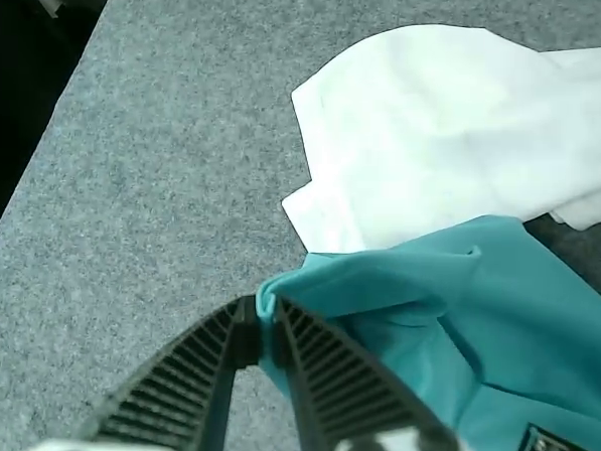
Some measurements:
The estimated depth of pixel (501, 18) from the camera is thirty centimetres.
Looking through the camera, pixel (427, 71) is about twenty-seven centimetres away.
Relative to the camera, pixel (443, 79) sits at a depth of twenty-six centimetres.
Pixel (17, 188) lies at roughly thirty-eight centimetres from the camera.
The actual distance between pixel (108, 425) and pixel (501, 18) is close to thirty-two centimetres.
The estimated depth of pixel (130, 445) from the camera is eight centimetres.
Straight-line distance, pixel (443, 79) to pixel (193, 411): twenty-four centimetres.
The scene depth at pixel (108, 425) is eight centimetres.
